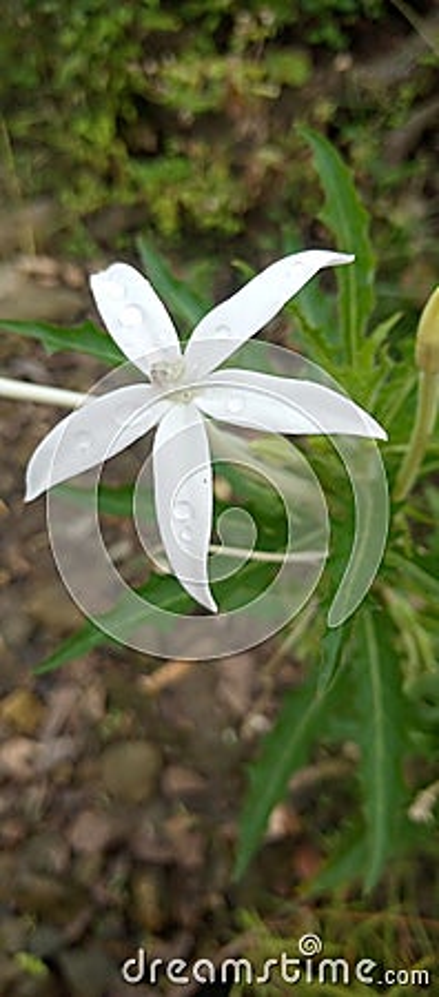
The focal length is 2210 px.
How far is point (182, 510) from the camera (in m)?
0.425
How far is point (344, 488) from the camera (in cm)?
50.7
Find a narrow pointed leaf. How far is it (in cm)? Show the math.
Position in the image: (346, 238)
Edge pixels: (322, 136), (353, 360)
Size in the image = √((353 - 322)² + (360 - 136)²) = 226 px
True size ≈ 5.5 cm
Distance = focal length · true size / size in the image = 2210 · 5.5 / 226 = 53.8 cm
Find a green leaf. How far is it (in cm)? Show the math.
Position in the image: (380, 738)
Edge pixels: (366, 608), (378, 880)
Size in the image = √((378 - 366)² + (880 - 608)²) = 272 px
True size ≈ 6.7 cm
Distance = focal length · true size / size in the image = 2210 · 6.7 / 272 = 54.4 cm
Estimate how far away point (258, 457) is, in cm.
51.2
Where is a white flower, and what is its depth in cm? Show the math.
Position in the image: (191, 402)
Edge pixels: (27, 499), (329, 255)
Size in the image = √((329 - 27)² + (499 - 255)²) = 388 px
True size ≈ 7.6 cm
Distance = focal length · true size / size in the image = 2210 · 7.6 / 388 = 43.3 cm
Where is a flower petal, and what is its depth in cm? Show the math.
Position in the image: (185, 497)
Edge pixels: (178, 404), (198, 601)
Size in the image = √((198 - 178)² + (601 - 404)²) = 198 px
True size ≈ 3.8 cm
Distance = focal length · true size / size in the image = 2210 · 3.8 / 198 = 42.4 cm
